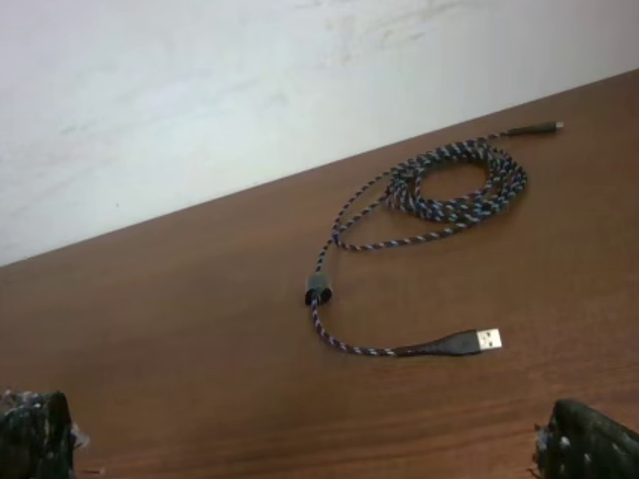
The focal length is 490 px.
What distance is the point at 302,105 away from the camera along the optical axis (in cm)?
59.0

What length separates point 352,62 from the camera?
0.563 m

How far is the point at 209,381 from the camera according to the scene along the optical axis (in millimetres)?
369

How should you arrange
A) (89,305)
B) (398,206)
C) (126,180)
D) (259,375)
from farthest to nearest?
(126,180)
(89,305)
(398,206)
(259,375)

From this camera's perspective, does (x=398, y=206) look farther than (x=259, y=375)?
Yes

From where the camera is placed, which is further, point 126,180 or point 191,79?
point 126,180

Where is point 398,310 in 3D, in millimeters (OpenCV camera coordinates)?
(58, 53, 366)

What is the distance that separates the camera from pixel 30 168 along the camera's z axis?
637 millimetres

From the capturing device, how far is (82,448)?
13.93 inches

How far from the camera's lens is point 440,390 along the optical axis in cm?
29.6

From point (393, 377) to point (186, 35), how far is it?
0.441 meters

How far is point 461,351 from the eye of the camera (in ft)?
1.027

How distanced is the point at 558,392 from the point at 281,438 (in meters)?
0.163

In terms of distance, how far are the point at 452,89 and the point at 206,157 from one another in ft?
1.031

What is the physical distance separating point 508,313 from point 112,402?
306 mm

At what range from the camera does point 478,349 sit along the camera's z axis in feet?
1.018

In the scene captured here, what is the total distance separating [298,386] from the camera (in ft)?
1.100

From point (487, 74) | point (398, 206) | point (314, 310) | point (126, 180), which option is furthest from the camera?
point (126, 180)

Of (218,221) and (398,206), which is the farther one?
(218,221)

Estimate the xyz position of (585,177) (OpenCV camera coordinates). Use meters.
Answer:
(0.229, -0.053, 0.423)

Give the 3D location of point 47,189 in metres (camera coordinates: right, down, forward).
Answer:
(-0.367, -0.067, 0.653)

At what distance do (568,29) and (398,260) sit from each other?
0.350m

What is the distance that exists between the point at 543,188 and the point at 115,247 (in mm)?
511
